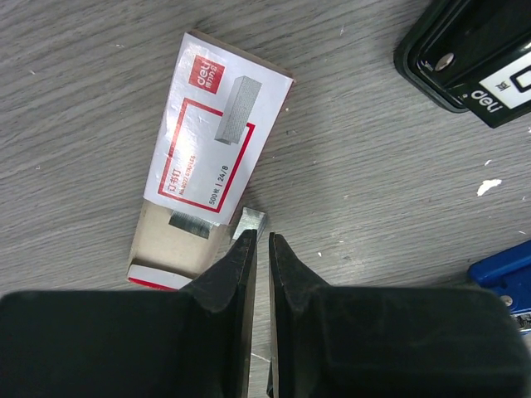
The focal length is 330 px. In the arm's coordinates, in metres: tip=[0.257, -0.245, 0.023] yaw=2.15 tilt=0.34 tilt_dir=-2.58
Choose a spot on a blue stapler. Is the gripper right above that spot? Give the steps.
Blue stapler: pixel (504, 273)
Spot straight below the gripper: (260, 224)
Gap right in the image ≈ 0.123 m
Gap up in the image ≈ -0.022 m
Image right, in the arm's axes = (cos(yaw), sin(yaw)) = (cos(2.15), sin(2.15)) = (-0.547, 0.837)
Image up, in the arm's axes = (-sin(yaw), cos(yaw)) = (-0.837, -0.547)
Move = gap right · image right + gap up · image up = 0.123 · (-0.547, 0.837) + (-0.022) · (-0.837, -0.547) = (-0.049, 0.115) m
Goal = tip + move = (0.257, -0.245) + (-0.049, 0.115) = (0.208, -0.130) m
Distance to move = √((-0.049)² + 0.115²) = 0.125 m
Lined up (within 0.02 m)? 0.125 ≥ 0.02, so no
